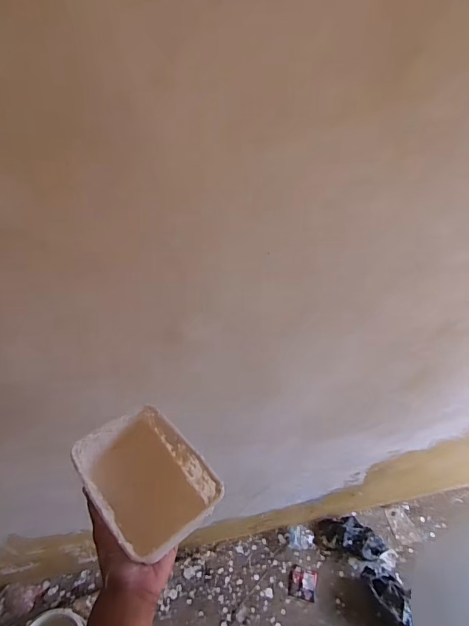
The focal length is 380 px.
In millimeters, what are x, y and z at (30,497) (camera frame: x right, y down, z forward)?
(-440, 397, 797)

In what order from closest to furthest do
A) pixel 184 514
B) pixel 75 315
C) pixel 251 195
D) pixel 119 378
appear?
pixel 251 195
pixel 184 514
pixel 75 315
pixel 119 378

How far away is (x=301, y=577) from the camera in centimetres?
128.5

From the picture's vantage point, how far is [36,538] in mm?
950

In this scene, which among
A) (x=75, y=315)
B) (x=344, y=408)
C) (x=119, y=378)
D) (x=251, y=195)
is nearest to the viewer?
(x=251, y=195)

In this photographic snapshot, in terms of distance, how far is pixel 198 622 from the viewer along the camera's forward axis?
117.6 cm

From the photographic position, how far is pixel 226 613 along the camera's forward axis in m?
1.20

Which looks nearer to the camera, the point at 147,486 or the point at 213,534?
the point at 147,486

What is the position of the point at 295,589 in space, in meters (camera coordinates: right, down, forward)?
(0.203, 0.928, 1.262)

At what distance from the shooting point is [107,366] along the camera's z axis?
59.4cm

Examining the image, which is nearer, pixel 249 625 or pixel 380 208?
pixel 380 208

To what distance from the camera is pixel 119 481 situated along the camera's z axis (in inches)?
18.59

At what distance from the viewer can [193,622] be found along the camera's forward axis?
1174mm

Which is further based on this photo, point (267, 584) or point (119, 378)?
point (267, 584)

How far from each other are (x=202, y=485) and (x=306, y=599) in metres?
1.12

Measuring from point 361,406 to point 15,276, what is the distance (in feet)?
2.42

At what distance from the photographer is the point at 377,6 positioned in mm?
319

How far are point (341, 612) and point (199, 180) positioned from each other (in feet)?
4.81

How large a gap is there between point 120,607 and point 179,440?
0.17 metres

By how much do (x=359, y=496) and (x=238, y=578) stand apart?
1.628 feet

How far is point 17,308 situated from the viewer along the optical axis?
495 mm

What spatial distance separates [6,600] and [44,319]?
1133 millimetres

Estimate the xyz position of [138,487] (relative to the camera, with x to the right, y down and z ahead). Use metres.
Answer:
(-0.123, 0.224, 0.479)
